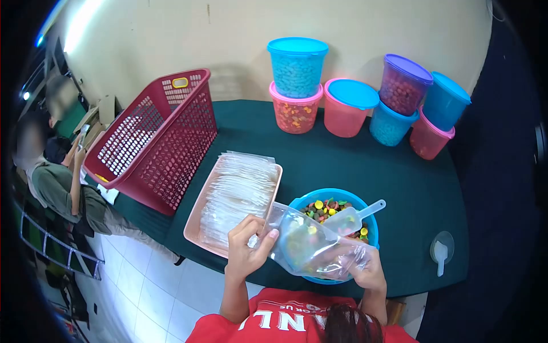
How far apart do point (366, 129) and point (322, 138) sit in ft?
0.711

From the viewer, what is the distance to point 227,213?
0.505 m

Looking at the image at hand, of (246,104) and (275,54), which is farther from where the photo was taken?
(246,104)

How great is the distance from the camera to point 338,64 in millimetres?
602

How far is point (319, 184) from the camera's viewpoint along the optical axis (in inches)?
29.98

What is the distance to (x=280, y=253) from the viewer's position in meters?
0.254

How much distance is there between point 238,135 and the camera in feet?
2.457

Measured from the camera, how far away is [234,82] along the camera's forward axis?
828mm

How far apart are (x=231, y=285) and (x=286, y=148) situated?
23.25 inches

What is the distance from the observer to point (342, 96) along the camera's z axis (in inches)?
22.48

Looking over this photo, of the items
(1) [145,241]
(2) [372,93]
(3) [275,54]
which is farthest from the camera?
(1) [145,241]

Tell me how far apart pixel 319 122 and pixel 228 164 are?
436 mm

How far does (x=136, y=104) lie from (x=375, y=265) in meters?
0.994

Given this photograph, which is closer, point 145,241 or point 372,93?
point 372,93

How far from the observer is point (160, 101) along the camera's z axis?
683 millimetres

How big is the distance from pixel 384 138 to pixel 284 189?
1.597 feet

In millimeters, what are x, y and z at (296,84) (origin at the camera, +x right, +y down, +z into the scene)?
(61, -272, 543)

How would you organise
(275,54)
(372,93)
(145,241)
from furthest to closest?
(145,241) > (372,93) > (275,54)

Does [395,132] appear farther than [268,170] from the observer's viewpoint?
Yes

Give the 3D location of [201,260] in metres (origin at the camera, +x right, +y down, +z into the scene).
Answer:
(-0.232, 0.281, 0.433)

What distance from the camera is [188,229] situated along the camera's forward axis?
0.447m

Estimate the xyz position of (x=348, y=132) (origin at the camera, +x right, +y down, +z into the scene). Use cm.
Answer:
(30.0, -14.2, 70.3)

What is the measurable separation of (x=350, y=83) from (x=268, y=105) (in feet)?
1.590
